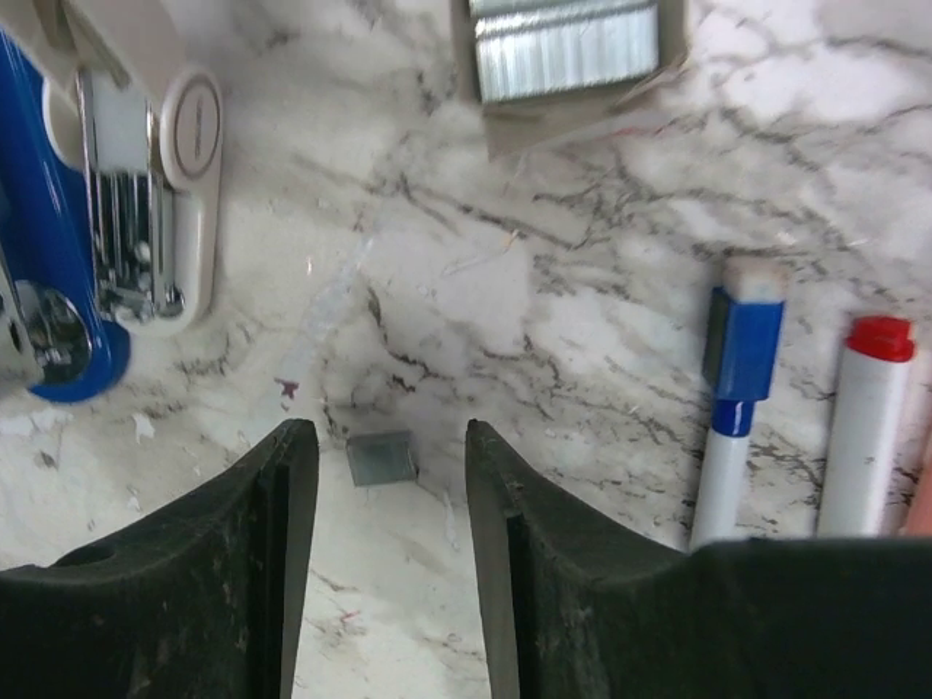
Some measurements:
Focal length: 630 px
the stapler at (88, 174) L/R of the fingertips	left
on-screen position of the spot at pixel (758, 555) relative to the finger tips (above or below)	below
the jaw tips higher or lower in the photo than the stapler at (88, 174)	lower
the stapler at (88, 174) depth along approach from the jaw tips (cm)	3.3
